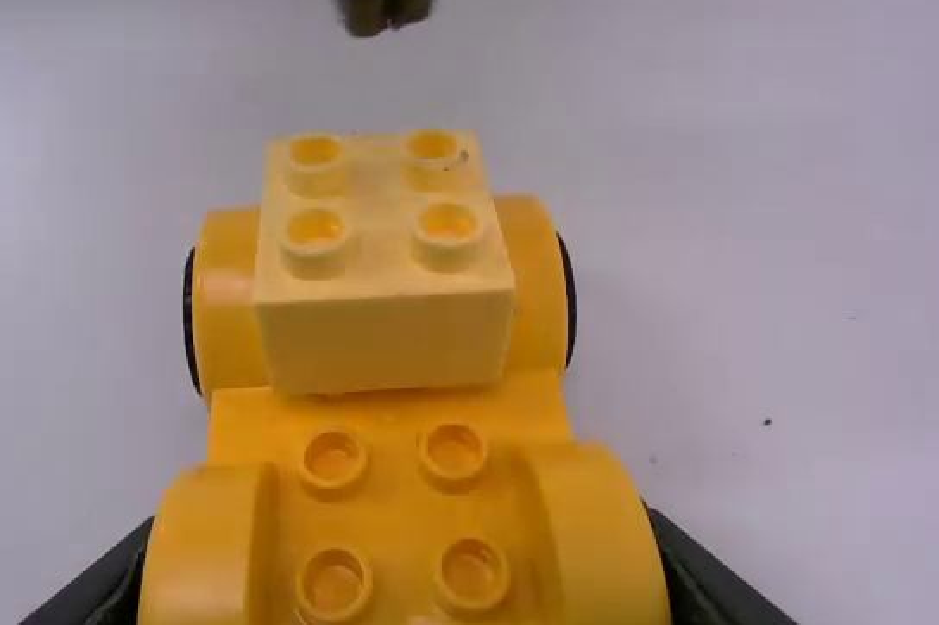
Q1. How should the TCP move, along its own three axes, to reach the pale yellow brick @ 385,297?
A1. Left: 3 millimetres, up: 37 millimetres and forward: 6 millimetres.

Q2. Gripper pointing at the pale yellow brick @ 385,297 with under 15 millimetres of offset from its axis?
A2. No.

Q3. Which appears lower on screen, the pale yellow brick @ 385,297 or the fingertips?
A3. The fingertips.

